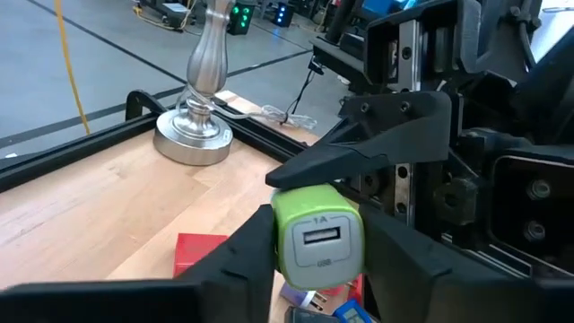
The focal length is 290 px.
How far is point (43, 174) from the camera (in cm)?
34.7
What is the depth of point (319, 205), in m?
0.091
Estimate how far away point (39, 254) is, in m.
0.278
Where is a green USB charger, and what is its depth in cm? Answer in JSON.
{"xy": [319, 223], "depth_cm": 8.9}
